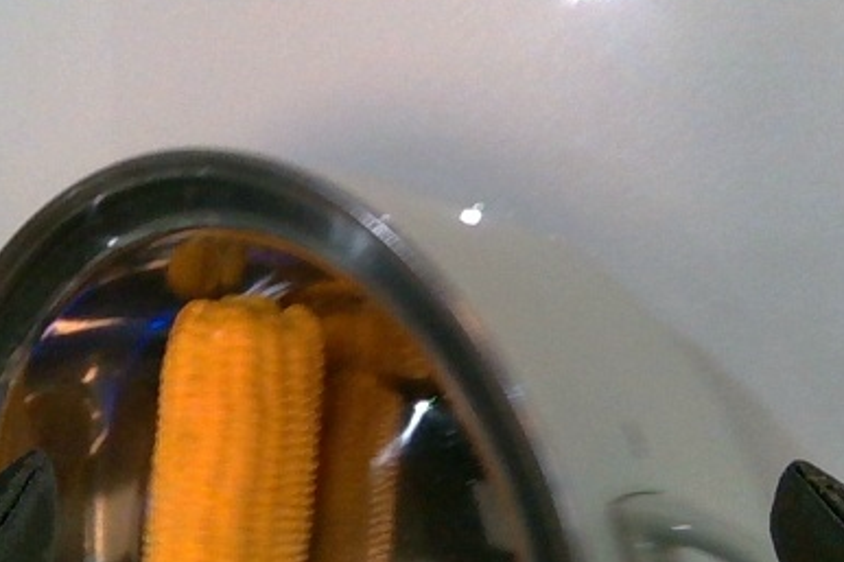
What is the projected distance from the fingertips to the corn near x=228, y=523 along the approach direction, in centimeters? 11.7 centimeters
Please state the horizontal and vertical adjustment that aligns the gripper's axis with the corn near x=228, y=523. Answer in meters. left by 0.043 meters / down by 0.123 meters
